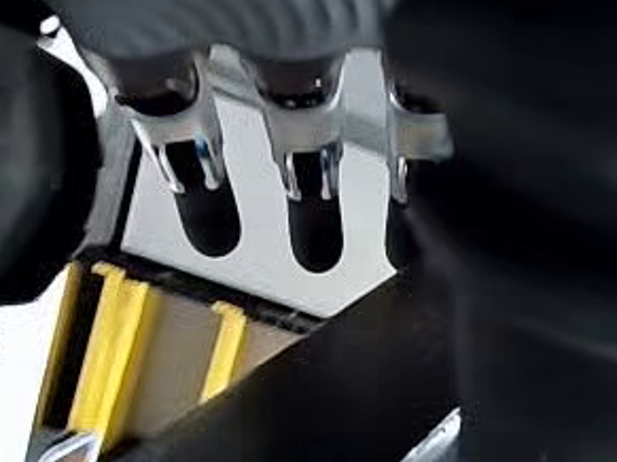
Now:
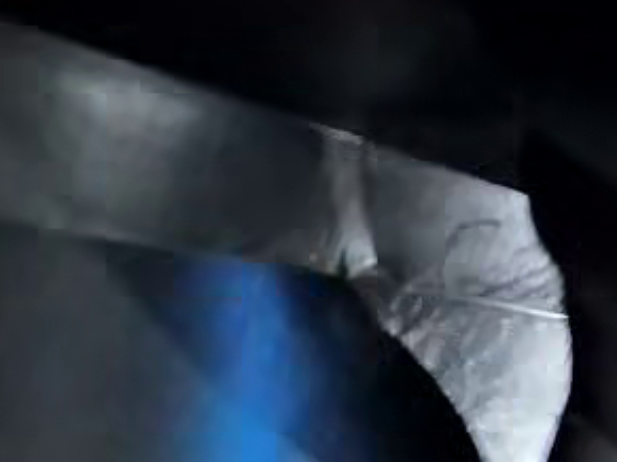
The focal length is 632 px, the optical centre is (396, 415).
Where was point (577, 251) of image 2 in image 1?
on the gripper
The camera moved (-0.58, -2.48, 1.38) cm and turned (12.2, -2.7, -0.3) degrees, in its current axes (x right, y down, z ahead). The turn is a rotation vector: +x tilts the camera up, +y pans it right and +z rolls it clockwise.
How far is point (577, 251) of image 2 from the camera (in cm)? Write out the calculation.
Same point in image 1: it moves with the camera, so can't triangulate
Depth ≈ 6.6 cm
